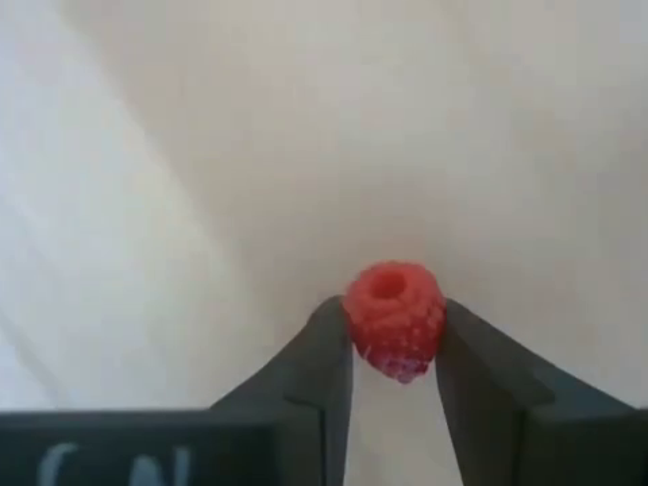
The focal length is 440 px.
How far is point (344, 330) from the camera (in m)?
0.082
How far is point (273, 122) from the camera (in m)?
0.112
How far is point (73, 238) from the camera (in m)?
0.117
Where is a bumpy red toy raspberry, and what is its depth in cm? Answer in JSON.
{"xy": [394, 299], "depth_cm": 9.0}
